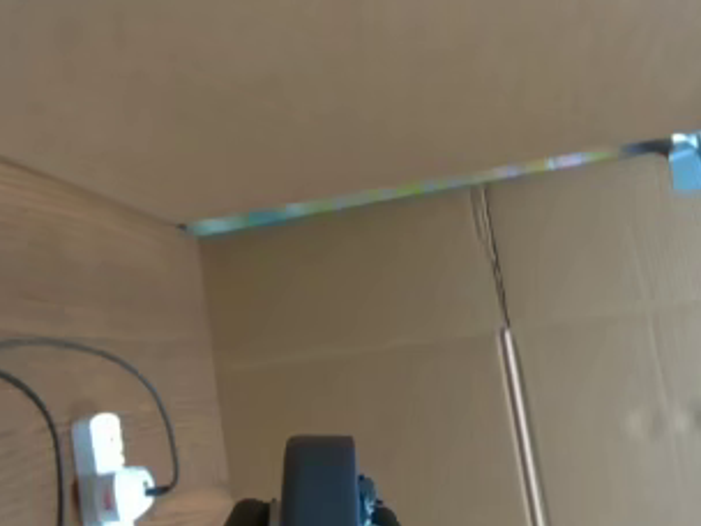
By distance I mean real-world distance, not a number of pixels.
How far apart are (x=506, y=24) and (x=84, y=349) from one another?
531 mm

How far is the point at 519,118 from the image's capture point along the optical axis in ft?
2.65

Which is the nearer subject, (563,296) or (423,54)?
(423,54)

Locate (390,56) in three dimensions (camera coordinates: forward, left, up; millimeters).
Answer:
(600, -32, 164)

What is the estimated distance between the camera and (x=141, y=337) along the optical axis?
3.034 feet

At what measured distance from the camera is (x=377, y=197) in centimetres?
108.2

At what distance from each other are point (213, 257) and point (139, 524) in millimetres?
443

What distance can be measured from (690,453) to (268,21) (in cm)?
80.9

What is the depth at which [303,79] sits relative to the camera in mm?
616

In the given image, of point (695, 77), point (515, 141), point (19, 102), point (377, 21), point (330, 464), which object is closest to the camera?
point (330, 464)

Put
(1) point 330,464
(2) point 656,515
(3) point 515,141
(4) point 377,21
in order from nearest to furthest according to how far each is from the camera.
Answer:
(1) point 330,464, (4) point 377,21, (3) point 515,141, (2) point 656,515

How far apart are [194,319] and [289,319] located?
0.458ft

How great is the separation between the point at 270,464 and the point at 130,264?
1.229ft

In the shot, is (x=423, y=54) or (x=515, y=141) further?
(x=515, y=141)

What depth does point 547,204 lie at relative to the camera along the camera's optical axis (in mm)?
1066

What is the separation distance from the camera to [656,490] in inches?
39.23

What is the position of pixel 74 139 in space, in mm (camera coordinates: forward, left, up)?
(667, 248, 111)

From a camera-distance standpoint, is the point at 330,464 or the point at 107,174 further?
the point at 107,174

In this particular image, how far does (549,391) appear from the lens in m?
1.03

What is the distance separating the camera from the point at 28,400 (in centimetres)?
68.0

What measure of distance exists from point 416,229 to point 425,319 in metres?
0.13

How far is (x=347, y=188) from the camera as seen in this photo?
994 mm

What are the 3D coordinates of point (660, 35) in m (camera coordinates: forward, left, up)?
(0.641, -0.261, 0.192)
